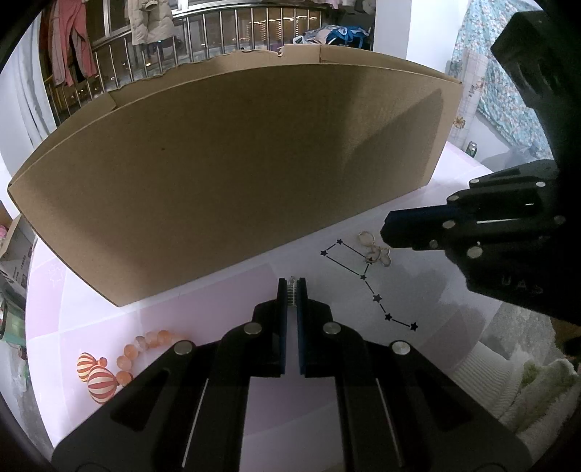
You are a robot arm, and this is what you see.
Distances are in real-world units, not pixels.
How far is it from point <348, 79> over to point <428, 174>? Somewhere around 14.2 centimetres.
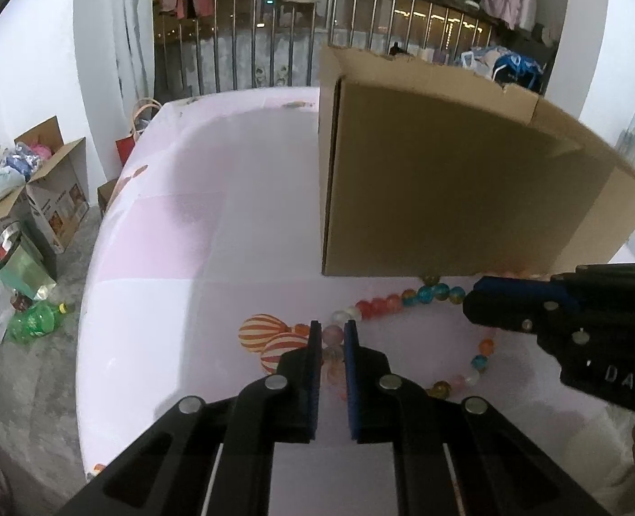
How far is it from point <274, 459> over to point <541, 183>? Somewhere around 19.2 centimetres.
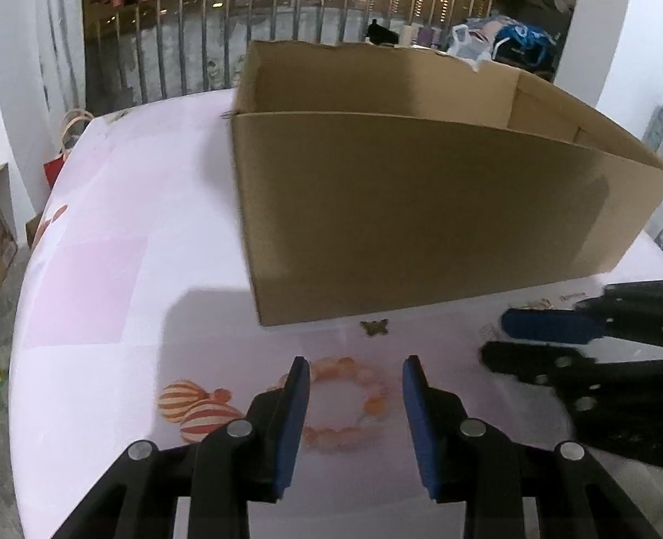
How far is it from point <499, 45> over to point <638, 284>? Somewhere around 166.9 centimetres.
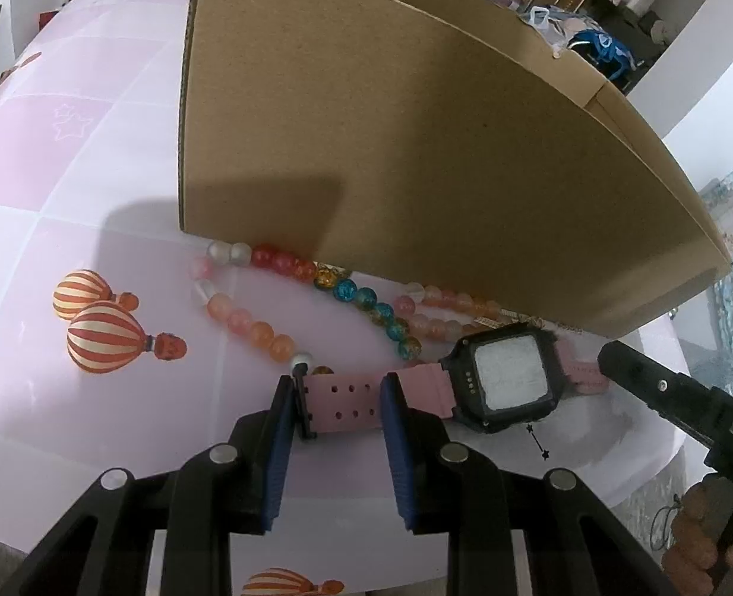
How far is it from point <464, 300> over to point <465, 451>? Somewhere around 10.2 centimetres.
